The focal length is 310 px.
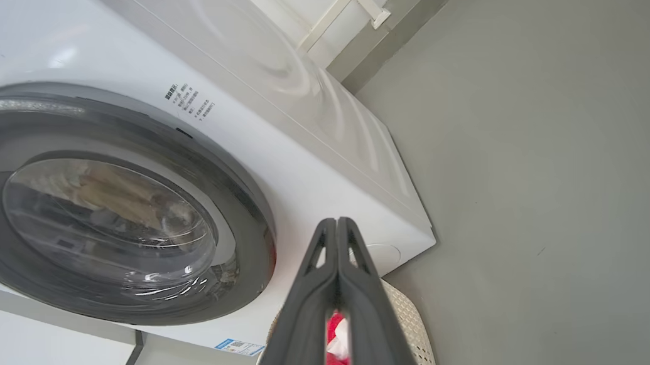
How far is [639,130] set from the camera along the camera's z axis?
0.406 m

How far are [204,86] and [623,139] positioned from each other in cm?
56.0

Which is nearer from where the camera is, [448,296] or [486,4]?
[448,296]

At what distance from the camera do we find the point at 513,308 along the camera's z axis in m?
0.431

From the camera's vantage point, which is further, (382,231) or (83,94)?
(382,231)

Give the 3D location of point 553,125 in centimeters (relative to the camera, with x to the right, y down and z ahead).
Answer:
(38.9, -9.7, 51.5)

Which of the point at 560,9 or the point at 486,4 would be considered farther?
the point at 486,4

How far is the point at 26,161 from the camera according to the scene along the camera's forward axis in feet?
1.192

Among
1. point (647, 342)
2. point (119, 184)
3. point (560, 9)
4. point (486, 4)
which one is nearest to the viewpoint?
point (647, 342)

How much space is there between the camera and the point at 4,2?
0.271 metres

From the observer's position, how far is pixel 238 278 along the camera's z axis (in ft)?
1.633

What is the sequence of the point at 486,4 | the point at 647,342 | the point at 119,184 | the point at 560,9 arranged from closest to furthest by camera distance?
the point at 647,342
the point at 119,184
the point at 560,9
the point at 486,4

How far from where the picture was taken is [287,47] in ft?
1.935

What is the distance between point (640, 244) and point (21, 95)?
703 millimetres

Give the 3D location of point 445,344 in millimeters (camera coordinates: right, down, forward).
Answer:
(189, 255, 483)

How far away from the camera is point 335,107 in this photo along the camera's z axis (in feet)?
1.880

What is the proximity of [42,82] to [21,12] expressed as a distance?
0.240 ft

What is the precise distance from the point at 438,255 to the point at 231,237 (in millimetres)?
373

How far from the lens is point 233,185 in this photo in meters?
0.369

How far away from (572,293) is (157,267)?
653 mm

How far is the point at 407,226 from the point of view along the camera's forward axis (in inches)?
19.47

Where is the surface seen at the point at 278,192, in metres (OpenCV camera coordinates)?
(-0.066, 0.015, 0.436)

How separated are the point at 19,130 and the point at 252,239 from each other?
0.939 ft
